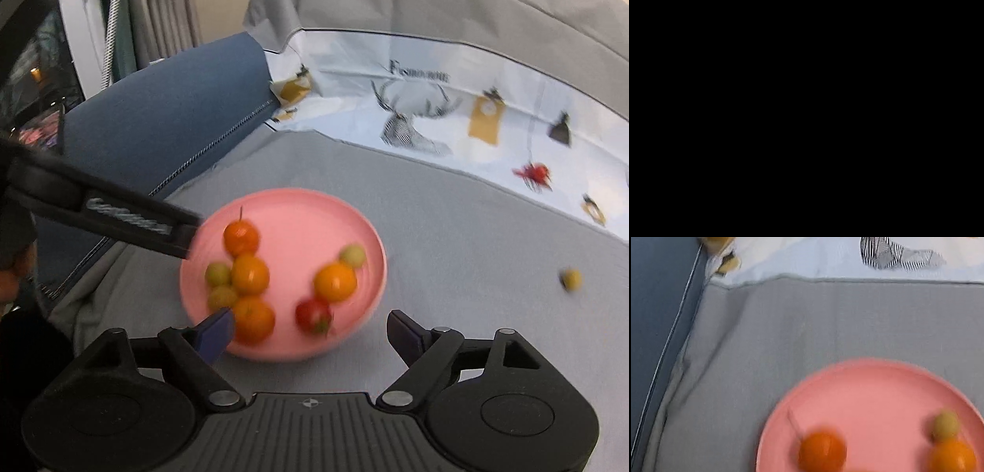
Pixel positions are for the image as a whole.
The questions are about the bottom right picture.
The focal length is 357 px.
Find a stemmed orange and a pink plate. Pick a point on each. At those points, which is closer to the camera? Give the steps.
Stemmed orange: at (822, 454), depth ~ 27.0 cm
Pink plate: at (867, 384), depth ~ 31.7 cm
Compare the depths: 27.0 < 31.7
Answer: stemmed orange
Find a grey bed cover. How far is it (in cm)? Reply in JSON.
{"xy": [911, 317], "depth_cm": 37.9}
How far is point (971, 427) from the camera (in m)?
0.27
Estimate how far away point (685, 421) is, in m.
0.33
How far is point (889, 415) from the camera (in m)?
0.30
